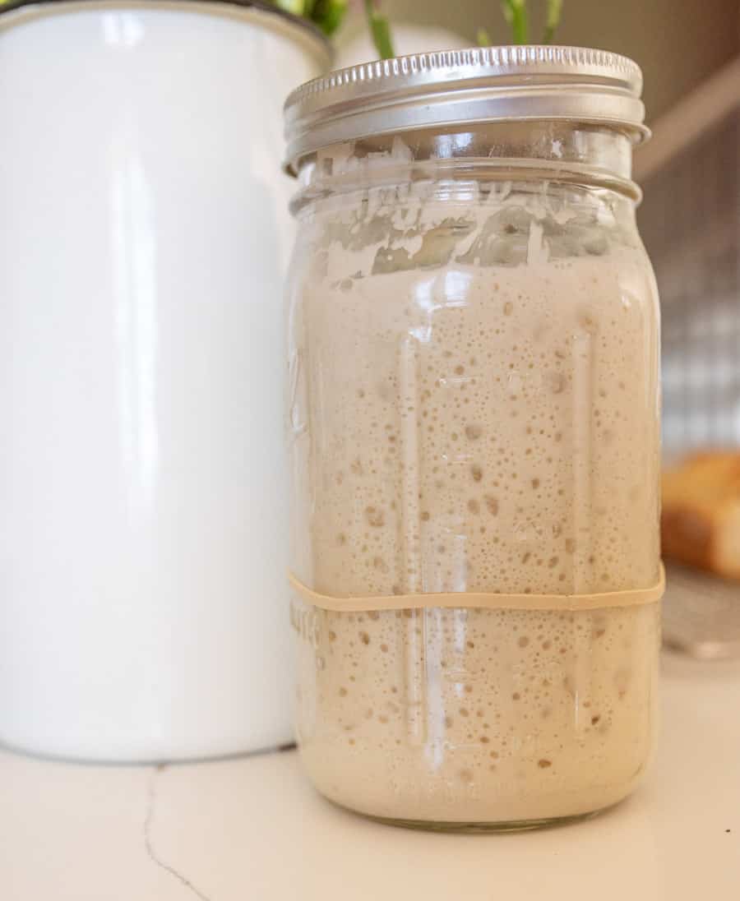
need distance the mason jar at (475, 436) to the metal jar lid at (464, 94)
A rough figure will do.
About 80mm, straight-line.

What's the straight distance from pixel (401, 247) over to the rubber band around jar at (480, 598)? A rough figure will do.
Approximately 86mm.

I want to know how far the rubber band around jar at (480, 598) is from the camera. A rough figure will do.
Approximately 338mm.

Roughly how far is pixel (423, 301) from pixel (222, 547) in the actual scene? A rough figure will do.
I'd say 106mm.

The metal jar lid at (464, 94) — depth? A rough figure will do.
I'd estimate 333mm.

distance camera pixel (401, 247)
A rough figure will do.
That's 343mm.

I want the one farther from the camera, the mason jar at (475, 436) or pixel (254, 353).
Pixel (254, 353) is deeper.

